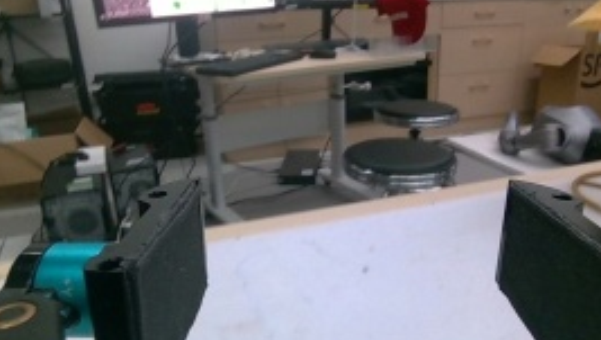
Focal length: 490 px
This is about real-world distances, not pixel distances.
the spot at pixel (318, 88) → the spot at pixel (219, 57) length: 1.03 metres
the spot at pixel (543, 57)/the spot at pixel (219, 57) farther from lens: the spot at pixel (543, 57)
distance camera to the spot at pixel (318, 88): 2.66 metres
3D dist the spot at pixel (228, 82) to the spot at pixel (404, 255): 1.11 metres
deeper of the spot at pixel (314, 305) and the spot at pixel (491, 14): the spot at pixel (491, 14)
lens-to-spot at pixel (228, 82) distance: 1.41 metres
